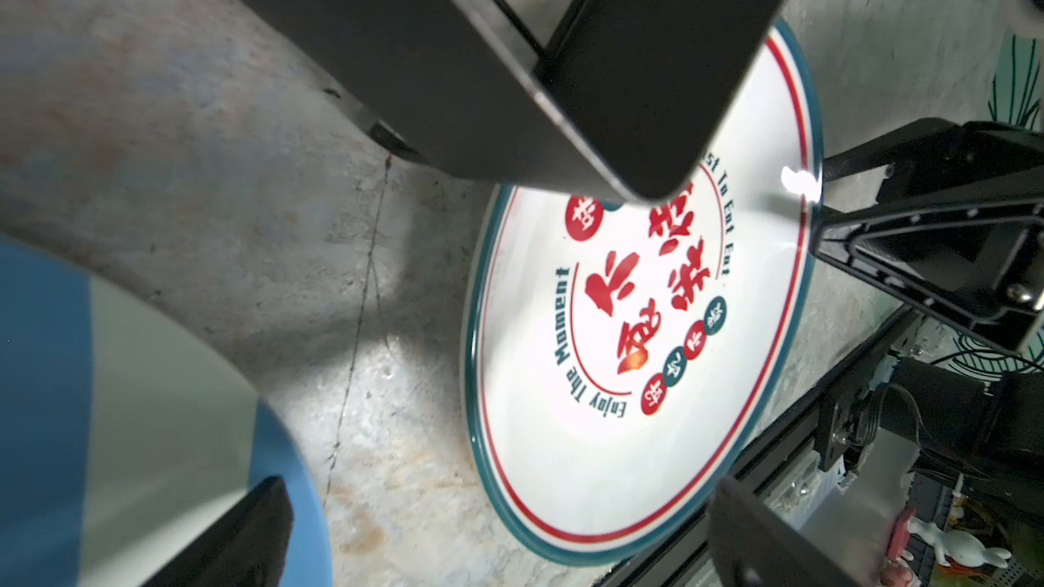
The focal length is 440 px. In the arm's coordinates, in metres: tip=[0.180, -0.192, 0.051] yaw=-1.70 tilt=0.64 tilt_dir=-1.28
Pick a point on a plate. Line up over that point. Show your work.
Plate: at (634, 311)
Spot straight below the gripper: (417, 394)
Error right in the image ≈ 0.088 m
Error up in the image ≈ 0.009 m
Image right, in the arm's axes = (cos(yaw), sin(yaw)) = (cos(-1.70), sin(-1.70)) = (-0.129, -0.992)
Image up, in the arm's axes = (-sin(yaw), cos(yaw)) = (0.992, -0.129)
Move = error right × image right + error up × image up = 0.088 × (-0.129, -0.992) + 0.009 × (0.992, -0.129) = (-0.002, -0.088) m
Target = tip + move = (0.180, -0.192) + (-0.002, -0.088) = (0.178, -0.280) m
Length of the move = √((-0.002)² + (-0.088)²) = 0.088 m
Lined up to begin with (within 0.02 m)? 0.088 ≥ 0.02, so no
